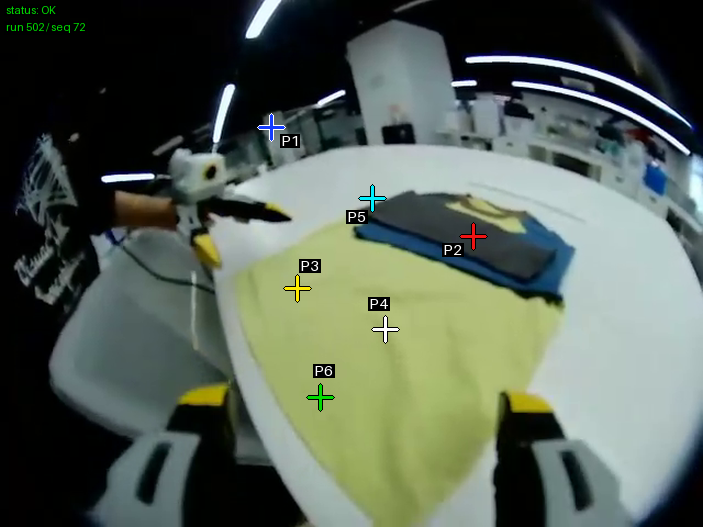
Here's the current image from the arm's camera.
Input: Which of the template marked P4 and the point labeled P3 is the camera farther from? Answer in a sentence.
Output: Of the template marked P4 and the point labeled P3, the one with the larger depth is the point labeled P3.
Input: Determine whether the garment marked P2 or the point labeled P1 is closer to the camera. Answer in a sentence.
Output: Of the two, the garment marked P2 and the point labeled P1, the one nearest the camera is the garment marked P2.
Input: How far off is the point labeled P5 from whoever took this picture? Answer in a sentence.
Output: The depth of the point labeled P5 is 46.8 cm.
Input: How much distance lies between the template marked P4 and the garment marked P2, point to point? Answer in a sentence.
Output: The direct distance between the template marked P4 and the garment marked P2 works out to 18.3 cm.
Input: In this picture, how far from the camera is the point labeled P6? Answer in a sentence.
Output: The camera is separated from the point labeled P6 by 16.1 cm.
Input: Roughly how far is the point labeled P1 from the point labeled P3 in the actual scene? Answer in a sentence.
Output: A straight line from the point labeled P1 to the point labeled P3 would be 569.7 cm long.
